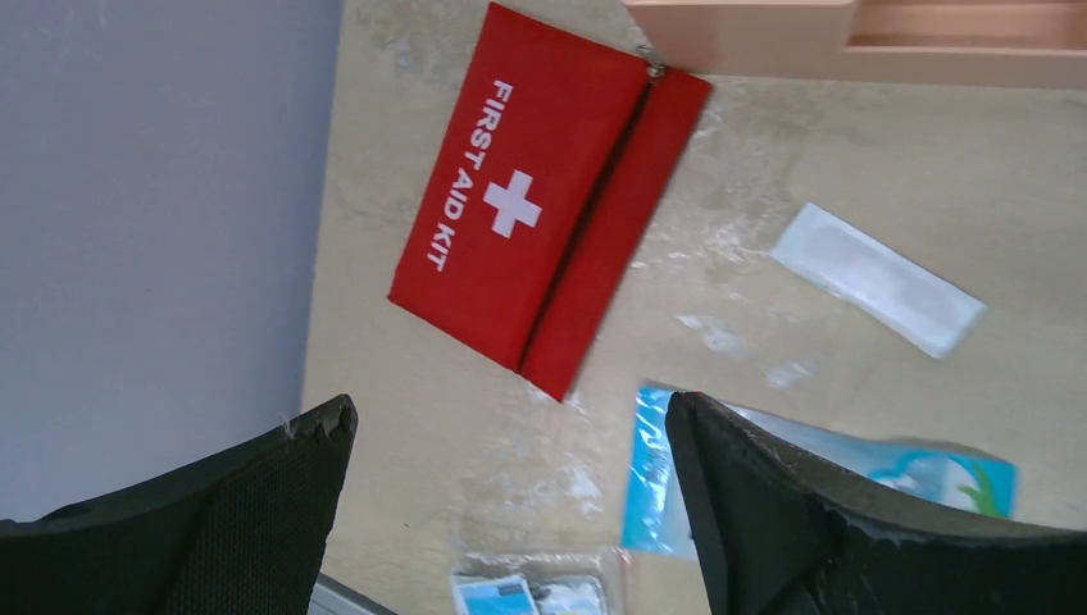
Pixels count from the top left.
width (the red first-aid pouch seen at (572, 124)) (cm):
12.9
